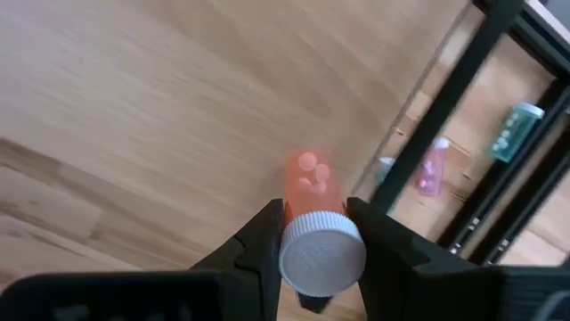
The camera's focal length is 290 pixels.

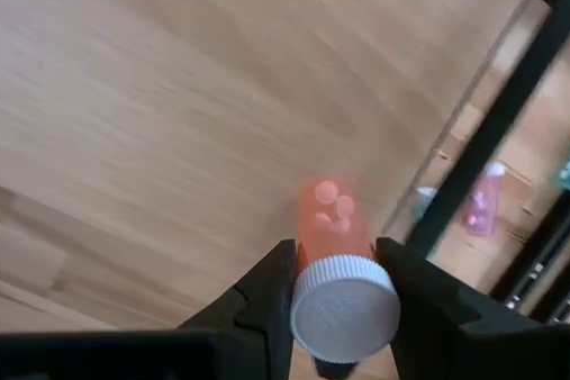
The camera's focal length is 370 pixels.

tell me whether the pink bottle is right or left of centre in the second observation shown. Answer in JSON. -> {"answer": "right"}
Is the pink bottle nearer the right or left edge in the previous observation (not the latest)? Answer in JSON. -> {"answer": "right"}
